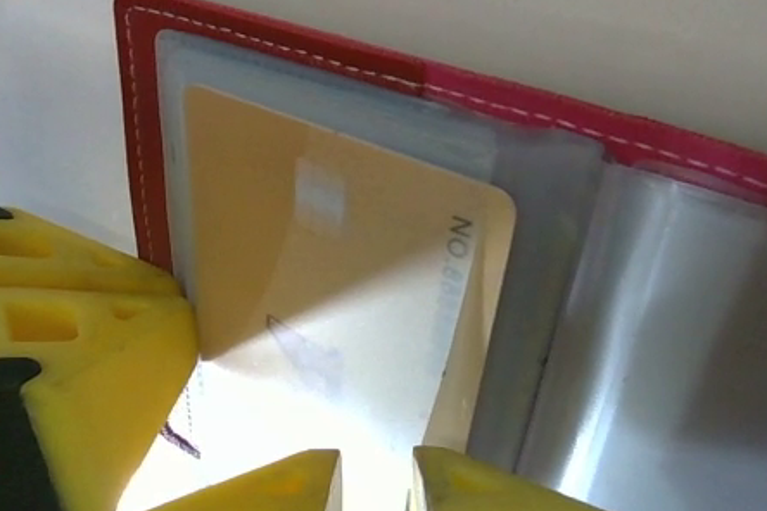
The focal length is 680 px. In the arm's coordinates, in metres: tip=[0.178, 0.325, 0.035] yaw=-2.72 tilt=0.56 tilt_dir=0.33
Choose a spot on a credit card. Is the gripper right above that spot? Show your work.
Credit card: at (320, 275)
Where the gripper would land: (410, 444)
Offset right in the image ~ -0.014 m
Offset up in the image ~ 0.024 m
Image right, in the arm's axes = (cos(yaw), sin(yaw)) = (cos(-2.72), sin(-2.72)) = (-0.912, -0.409)
Image up, in the arm's axes = (-sin(yaw), cos(yaw)) = (0.409, -0.912)
Move = offset right * image right + offset up * image up = -0.014 * (-0.912, -0.409) + 0.024 * (0.409, -0.912) = (0.023, -0.016) m
Goal = tip + move = (0.178, 0.325) + (0.023, -0.016) = (0.201, 0.309) m
Length of the move = sqrt(0.023**2 + (-0.016)**2) = 0.028 m
Lined up (within 0.02 m)? 0.028 >= 0.02, so no
